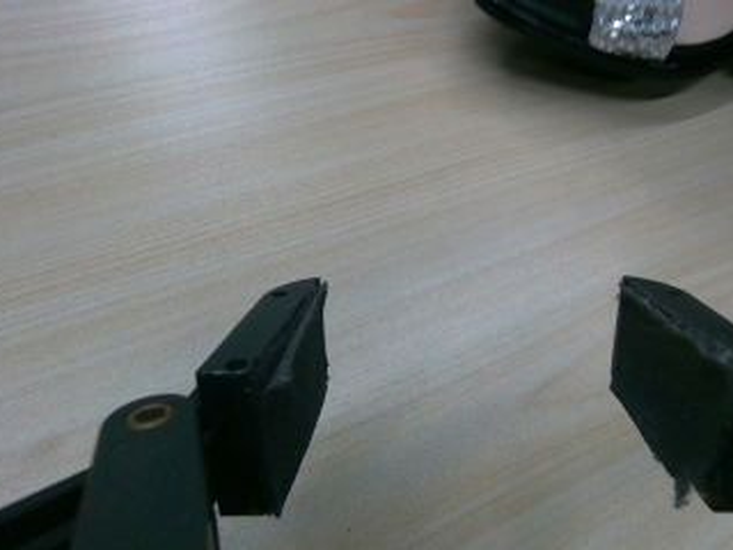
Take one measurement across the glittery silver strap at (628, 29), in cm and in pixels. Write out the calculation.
Actual span ≈ 3.2 cm
Edges: (592, 29), (676, 29)
Span in pixels = 676 − 592 = 84 px
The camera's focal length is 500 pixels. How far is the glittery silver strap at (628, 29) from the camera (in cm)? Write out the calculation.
Distance from the camera = focal length × actual span / span in pixels = 500 × 3.2 / 84 = 19.0 cm
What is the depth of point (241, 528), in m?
0.109
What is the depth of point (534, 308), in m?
0.155
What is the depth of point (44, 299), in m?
0.134
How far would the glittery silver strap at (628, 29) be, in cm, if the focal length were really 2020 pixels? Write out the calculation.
Distance from the camera = focal length × actual span / span in pixels = 2020 × 3.2 / 84 = 77.0 cm
